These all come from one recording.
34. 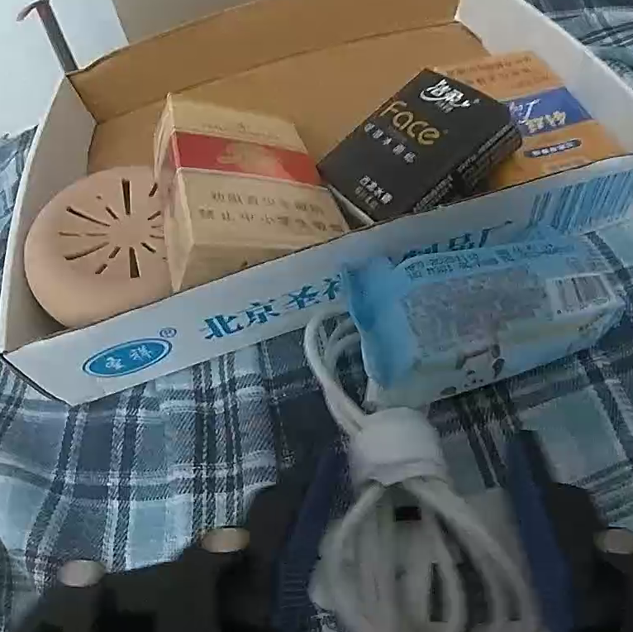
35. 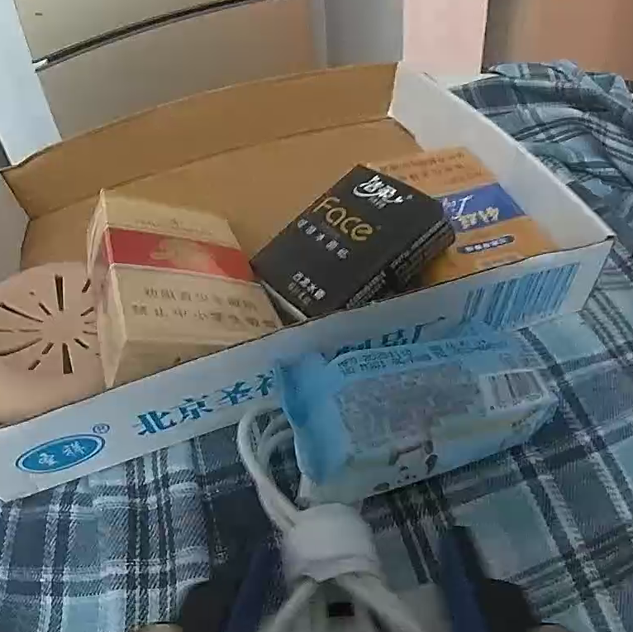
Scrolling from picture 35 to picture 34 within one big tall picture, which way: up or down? down
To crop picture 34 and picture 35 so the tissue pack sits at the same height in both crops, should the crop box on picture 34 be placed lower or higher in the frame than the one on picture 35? higher
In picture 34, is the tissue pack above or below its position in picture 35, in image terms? above
